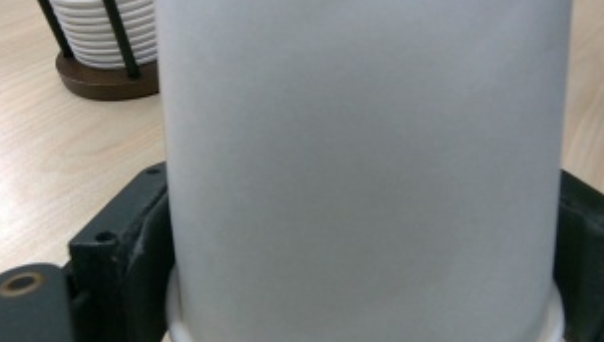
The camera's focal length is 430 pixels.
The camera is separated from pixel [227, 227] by 5.8 cm.
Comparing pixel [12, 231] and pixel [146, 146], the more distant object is pixel [146, 146].
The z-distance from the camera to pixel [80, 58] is 27.1 cm.
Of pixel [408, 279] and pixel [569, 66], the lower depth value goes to pixel [408, 279].
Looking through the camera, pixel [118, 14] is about 23.5 cm away.
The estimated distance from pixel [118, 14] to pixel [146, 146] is 7.6 cm.
